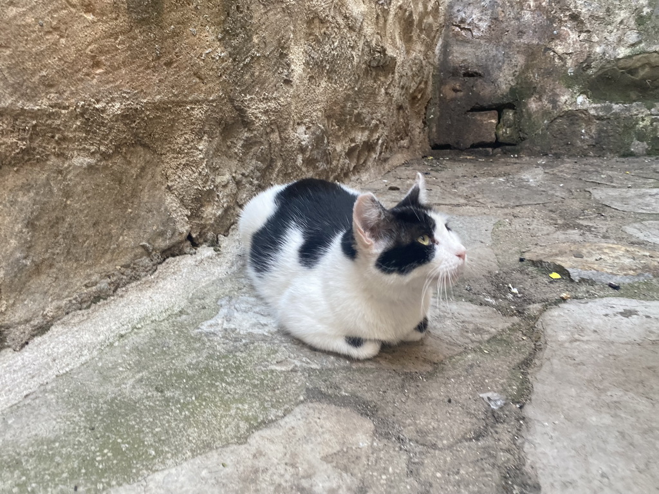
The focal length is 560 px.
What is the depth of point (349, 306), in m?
0.671
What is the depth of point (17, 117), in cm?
63.3
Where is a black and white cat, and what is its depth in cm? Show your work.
Position in the image: (348, 262)
Edges: (243, 240), (450, 282)
Size in pixels = √((450 - 243)² + (282 - 240)²) = 211 px
True size ≈ 26.0 cm
Distance = focal length · true size / size in pixels = 560 · 26.0 / 211 = 69.0 cm
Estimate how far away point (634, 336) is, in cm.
69.7
